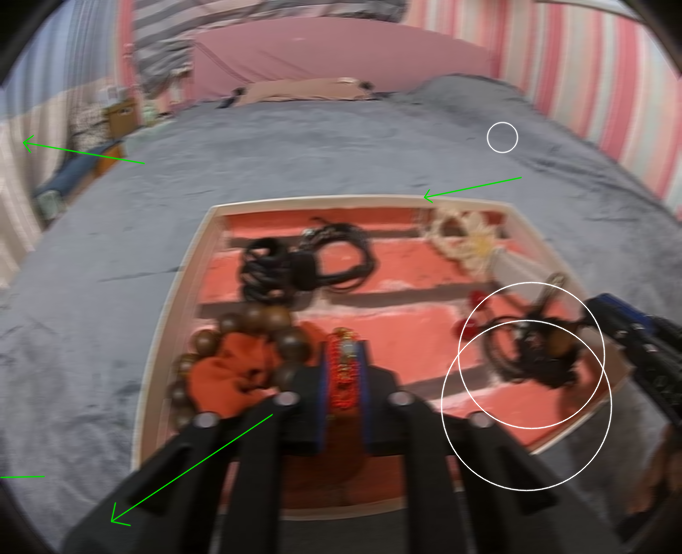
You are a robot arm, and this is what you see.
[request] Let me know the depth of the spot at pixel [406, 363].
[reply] 6.2 in.
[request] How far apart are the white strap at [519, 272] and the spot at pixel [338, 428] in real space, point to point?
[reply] 7.0 in.
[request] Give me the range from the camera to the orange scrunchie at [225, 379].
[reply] 4.2 in.
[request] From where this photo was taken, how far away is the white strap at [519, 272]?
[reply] 7.0 in.
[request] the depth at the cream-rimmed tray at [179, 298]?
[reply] 6.0 in.
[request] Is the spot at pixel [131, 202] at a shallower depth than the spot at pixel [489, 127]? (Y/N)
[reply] Y.
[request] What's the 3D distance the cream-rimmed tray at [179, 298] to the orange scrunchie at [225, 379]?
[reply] 3.1 in.
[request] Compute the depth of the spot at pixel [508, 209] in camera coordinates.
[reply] 10.3 in.
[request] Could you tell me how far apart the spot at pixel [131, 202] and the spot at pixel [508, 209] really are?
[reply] 21.4 in.
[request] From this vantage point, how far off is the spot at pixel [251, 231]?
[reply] 9.6 in.
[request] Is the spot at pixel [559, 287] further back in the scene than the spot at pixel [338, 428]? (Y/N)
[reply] Y.
